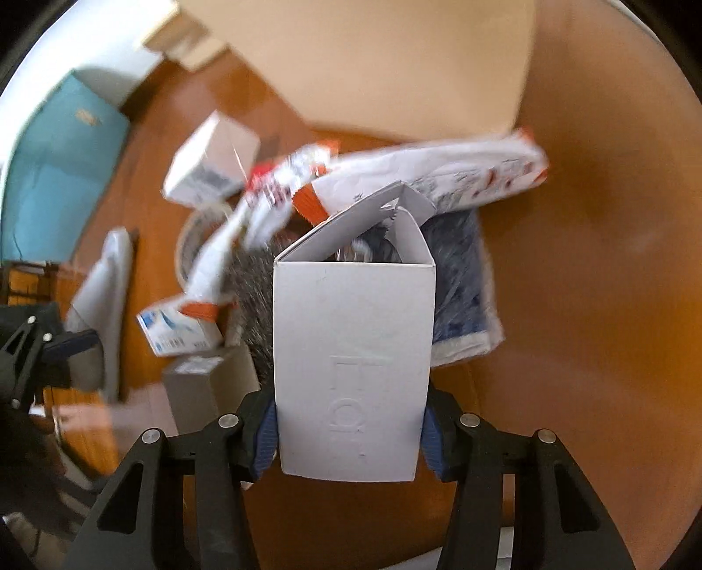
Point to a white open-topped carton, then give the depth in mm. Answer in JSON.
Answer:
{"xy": [353, 364], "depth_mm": 92}

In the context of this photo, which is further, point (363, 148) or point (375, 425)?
point (363, 148)

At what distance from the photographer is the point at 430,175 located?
4.67 inches

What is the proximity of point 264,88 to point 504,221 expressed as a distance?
34.2 cm

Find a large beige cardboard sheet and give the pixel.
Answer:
(395, 62)

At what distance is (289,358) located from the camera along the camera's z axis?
9.5 cm

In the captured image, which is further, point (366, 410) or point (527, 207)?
point (527, 207)

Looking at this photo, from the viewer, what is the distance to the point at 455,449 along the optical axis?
0.066 m

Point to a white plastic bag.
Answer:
(103, 298)

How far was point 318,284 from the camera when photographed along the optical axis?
94 millimetres

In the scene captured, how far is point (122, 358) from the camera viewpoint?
316 mm

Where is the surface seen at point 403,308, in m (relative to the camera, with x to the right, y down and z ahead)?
(0.019, 0.004, 0.091)

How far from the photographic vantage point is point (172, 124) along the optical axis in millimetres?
362

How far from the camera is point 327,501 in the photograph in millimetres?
181

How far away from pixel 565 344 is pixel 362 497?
0.631 ft

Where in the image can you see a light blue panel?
(57, 171)

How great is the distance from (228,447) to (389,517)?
17.8 centimetres

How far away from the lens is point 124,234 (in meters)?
0.325

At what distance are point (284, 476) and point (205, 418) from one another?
11.6cm

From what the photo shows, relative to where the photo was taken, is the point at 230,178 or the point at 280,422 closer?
the point at 280,422

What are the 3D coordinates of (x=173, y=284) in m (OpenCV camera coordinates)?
(-0.206, -0.016, 0.273)
